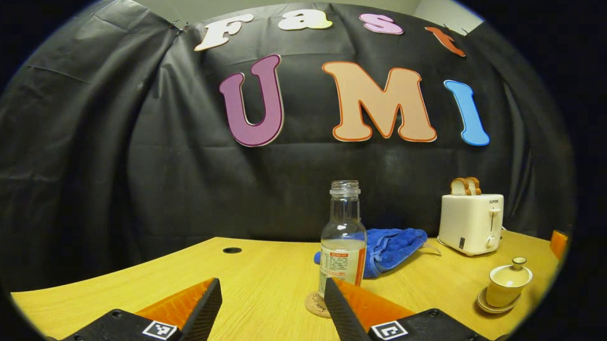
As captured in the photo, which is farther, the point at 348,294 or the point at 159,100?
the point at 159,100

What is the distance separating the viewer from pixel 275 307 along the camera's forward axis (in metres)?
0.21

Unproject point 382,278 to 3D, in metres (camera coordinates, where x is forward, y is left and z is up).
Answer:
(0.289, -0.148, -0.206)

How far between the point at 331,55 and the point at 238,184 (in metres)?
0.59

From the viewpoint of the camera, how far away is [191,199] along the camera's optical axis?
23.71 inches

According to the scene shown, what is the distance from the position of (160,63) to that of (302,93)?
67.8 cm

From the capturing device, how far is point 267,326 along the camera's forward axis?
165mm

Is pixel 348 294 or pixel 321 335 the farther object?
pixel 321 335

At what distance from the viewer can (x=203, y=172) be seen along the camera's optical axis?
61.0 centimetres

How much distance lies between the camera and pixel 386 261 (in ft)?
1.01

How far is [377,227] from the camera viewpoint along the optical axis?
54.7 cm

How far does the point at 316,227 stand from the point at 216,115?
524mm

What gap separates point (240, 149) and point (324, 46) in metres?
0.52

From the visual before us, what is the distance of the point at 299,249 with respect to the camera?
0.49 metres

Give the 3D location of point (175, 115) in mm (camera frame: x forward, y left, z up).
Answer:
(622, 459, 251)

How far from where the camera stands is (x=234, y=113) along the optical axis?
0.61 m

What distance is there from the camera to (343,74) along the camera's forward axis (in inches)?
22.84

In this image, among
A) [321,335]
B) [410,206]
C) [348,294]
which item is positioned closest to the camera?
[348,294]

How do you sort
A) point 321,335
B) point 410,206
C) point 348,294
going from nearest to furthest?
point 348,294
point 321,335
point 410,206

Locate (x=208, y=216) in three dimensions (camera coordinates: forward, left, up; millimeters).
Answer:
(598, 314, -167)

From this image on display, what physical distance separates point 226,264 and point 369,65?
0.78m

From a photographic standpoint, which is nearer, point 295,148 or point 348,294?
point 348,294

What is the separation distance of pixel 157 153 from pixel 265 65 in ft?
1.72
